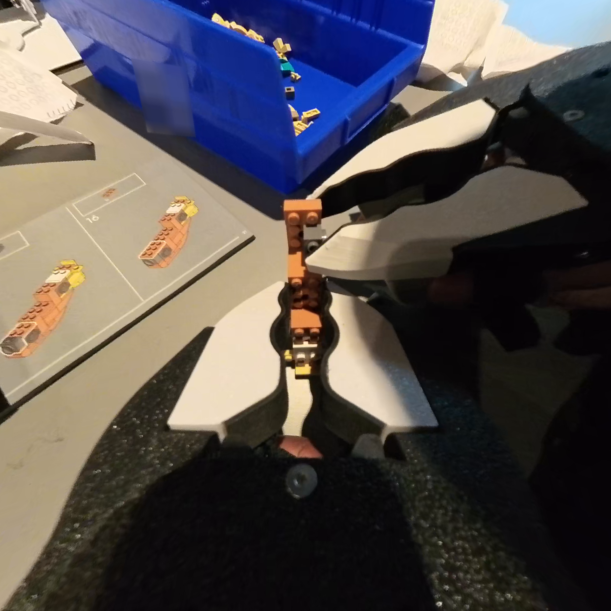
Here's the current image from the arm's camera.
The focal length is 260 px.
the open instruction booklet seen at 115,264 vs the point at 368,133 closest: the open instruction booklet seen at 115,264
the small grey brick seen at 312,235 z-depth: 11.0cm
the orange-brown lego model seen at 300,265 depth estimate: 12.0cm
est. distance the open instruction booklet seen at 115,264 to the small grey brick seen at 312,235: 16.1cm
distance from camera to the point at 111,388: 15.6cm
depth at the point at 179,14: 14.4cm
the point at 378,143 observed depth: 11.6cm
more distant: the point at 203,150 or the point at 199,77: the point at 203,150
